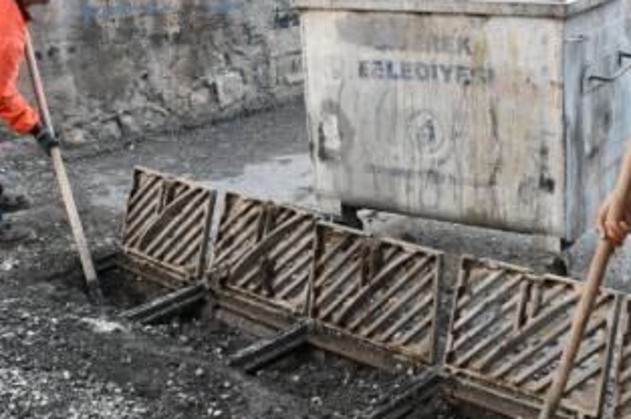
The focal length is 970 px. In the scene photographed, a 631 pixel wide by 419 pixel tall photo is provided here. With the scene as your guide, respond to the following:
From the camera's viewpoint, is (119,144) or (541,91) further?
(119,144)

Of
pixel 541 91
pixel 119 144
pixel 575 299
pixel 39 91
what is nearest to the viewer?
pixel 575 299

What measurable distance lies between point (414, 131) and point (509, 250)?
897 millimetres

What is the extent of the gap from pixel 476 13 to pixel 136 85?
3683 mm

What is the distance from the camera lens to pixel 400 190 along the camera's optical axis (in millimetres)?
4815

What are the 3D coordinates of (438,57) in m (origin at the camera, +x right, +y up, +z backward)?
(0.58, 0.71, -4.47)

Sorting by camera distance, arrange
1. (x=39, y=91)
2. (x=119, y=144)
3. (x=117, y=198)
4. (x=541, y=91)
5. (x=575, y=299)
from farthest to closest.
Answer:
(x=119, y=144), (x=117, y=198), (x=39, y=91), (x=541, y=91), (x=575, y=299)

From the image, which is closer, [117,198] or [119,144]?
[117,198]

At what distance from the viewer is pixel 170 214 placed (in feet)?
16.5

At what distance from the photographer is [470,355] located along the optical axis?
3.72m

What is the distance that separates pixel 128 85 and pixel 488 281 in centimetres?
421

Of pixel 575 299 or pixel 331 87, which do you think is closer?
pixel 575 299

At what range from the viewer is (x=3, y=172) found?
6607mm

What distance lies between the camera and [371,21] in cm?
460

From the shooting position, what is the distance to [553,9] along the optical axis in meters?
4.09

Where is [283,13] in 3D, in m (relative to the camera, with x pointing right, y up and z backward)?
(-0.27, 1.65, -8.10)

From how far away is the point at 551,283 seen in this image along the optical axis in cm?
362

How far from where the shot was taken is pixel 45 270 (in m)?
5.11

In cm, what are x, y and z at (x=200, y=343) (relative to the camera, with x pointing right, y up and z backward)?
(-50, -59, -439)

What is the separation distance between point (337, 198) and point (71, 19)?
2862mm

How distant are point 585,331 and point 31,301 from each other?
104 inches

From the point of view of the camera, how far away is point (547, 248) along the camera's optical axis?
14.6ft

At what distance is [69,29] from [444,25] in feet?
11.1
